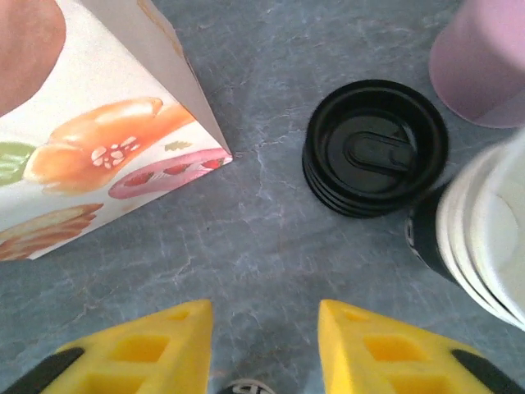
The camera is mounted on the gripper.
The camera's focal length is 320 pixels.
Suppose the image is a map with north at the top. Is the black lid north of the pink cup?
No.
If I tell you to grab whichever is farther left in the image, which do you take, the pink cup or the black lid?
The black lid.
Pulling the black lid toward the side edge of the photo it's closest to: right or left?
Right.
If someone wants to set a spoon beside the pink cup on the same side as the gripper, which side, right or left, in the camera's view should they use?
Left.
